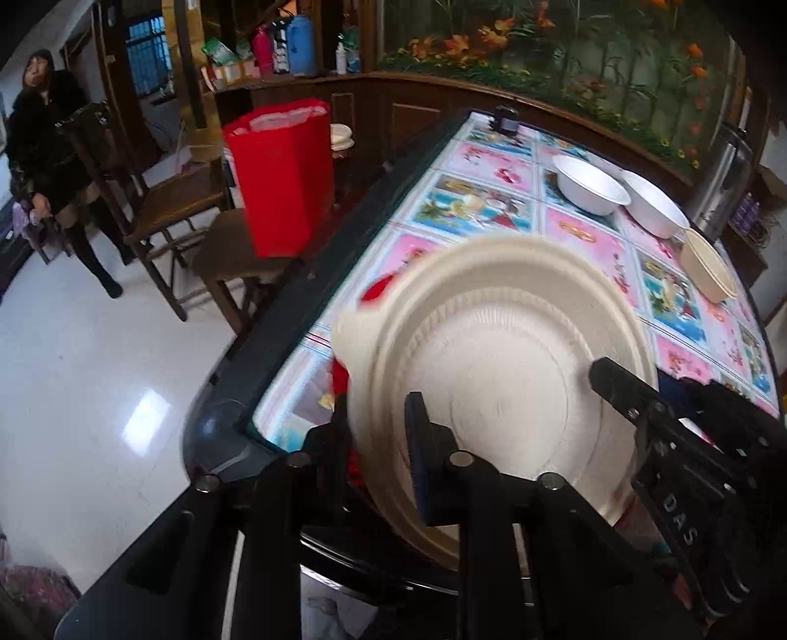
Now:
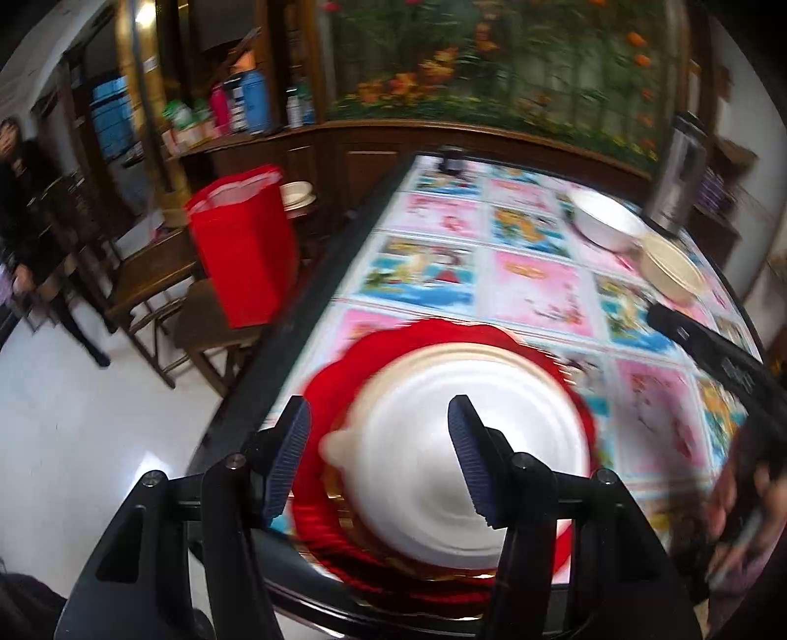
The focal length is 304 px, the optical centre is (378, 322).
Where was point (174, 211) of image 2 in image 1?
[204, 146]
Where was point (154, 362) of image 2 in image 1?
[169, 292]
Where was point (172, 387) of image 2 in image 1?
[184, 319]
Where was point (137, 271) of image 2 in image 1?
[161, 200]
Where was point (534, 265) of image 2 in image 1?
[585, 229]
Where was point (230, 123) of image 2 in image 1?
[272, 64]
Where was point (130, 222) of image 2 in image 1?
[156, 156]
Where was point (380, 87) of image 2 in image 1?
[432, 45]
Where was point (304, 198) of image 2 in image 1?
[343, 141]
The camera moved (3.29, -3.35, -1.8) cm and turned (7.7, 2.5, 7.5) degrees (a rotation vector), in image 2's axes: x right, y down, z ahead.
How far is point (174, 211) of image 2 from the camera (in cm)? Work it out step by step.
Match in image 1: (204, 146)
Lens distortion: too large to triangulate
Depth by eye ≈ 171.5 cm
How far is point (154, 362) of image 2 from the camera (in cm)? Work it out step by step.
Match in image 1: (169, 292)
Lens distortion: too large to triangulate
Depth by eye ≈ 97.9 cm
